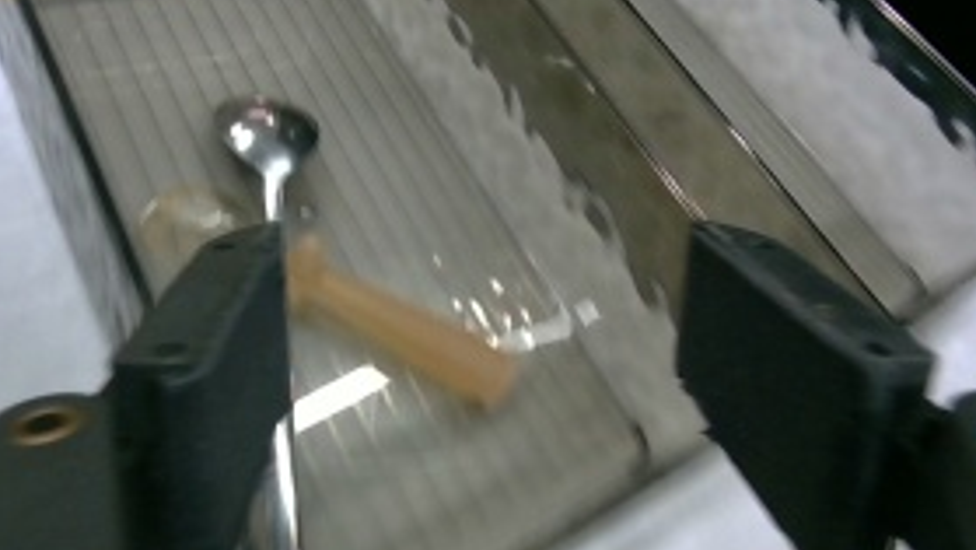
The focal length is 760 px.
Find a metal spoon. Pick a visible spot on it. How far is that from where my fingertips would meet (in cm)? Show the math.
Where the fingertips would meet: pixel (490, 275), depth ≈ 11.4 cm
Metal spoon: pixel (271, 131), depth ≈ 26.9 cm
Forward = object depth - fingertip depth = 26.9 - 11.4 = 15.5 cm
Right of the fingertips ≈ -6.4 cm
Down from the fingertips ≈ -4.1 cm
Straight-line distance = √(forward² + right² + down²) = √(15.5² + (-6.4)² + (-4.1)²) = 17.3 cm
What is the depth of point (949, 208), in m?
0.340
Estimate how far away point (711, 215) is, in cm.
26.4
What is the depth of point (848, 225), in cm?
36.5
